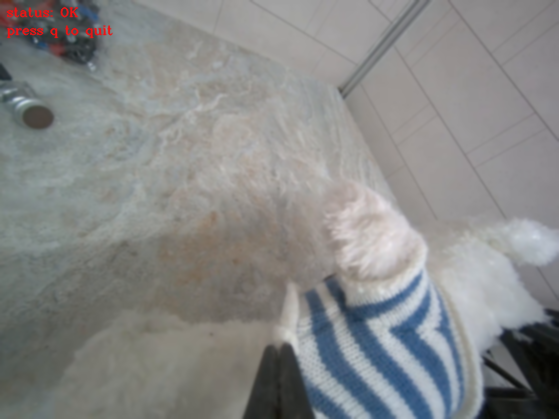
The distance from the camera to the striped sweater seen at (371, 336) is 8.7 centimetres.
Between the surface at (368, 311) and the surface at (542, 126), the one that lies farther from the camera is the surface at (542, 126).
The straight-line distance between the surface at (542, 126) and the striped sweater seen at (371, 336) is 67.9 centimetres.
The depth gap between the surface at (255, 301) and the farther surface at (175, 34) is 14.7 centimetres.
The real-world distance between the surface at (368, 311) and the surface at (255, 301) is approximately 21.8 centimetres.
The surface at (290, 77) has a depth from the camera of 62.0 centimetres.
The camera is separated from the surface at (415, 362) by 9.1 centimetres.
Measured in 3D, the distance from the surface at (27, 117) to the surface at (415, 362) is 34.7 centimetres.
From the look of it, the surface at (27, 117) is 22.2 centimetres from the camera.
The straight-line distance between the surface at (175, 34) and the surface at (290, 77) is 28.5 centimetres.
